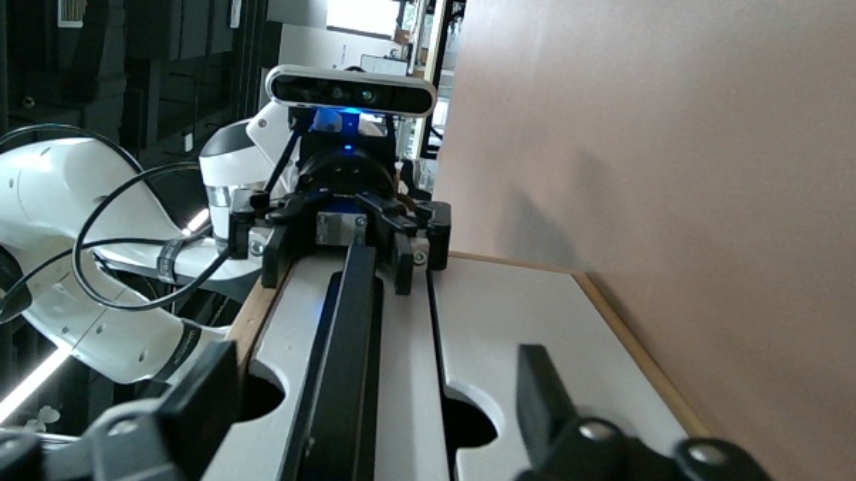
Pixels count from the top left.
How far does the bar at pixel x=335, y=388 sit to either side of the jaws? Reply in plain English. Lining my fingers up with the bar at pixel x=335, y=388 takes a sideways move of 13 mm left.
